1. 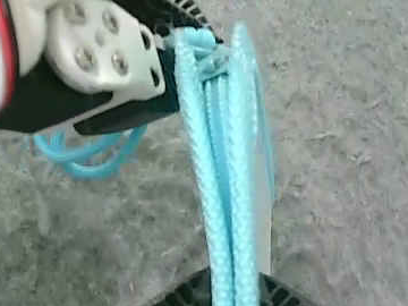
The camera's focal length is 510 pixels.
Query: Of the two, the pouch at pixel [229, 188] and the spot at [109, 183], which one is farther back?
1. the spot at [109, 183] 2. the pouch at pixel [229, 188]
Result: 1. the spot at [109, 183]
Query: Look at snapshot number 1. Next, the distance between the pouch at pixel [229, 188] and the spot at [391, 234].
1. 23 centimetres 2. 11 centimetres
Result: 1. 23 centimetres
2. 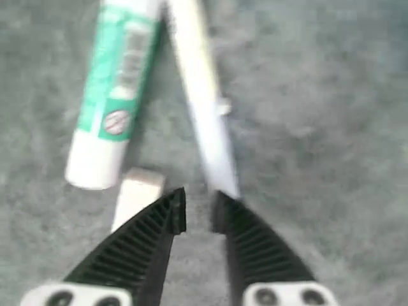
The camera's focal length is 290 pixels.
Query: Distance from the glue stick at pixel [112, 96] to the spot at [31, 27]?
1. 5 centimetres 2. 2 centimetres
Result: 1. 5 centimetres
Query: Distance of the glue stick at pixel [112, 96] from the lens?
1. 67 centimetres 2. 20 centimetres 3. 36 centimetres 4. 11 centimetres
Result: 4. 11 centimetres
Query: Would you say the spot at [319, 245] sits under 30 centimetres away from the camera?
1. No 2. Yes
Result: 2. Yes
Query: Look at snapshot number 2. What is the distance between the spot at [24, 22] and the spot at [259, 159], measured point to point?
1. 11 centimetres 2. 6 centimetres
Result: 1. 11 centimetres
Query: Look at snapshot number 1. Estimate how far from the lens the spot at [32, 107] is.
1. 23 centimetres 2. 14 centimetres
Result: 2. 14 centimetres
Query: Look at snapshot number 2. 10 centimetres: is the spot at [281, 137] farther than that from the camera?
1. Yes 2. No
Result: 1. Yes
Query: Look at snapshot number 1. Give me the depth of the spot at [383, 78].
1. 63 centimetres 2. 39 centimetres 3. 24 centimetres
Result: 2. 39 centimetres
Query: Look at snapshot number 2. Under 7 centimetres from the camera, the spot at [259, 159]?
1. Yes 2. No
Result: 2. No
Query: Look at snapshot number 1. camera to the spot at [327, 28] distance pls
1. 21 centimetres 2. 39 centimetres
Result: 2. 39 centimetres
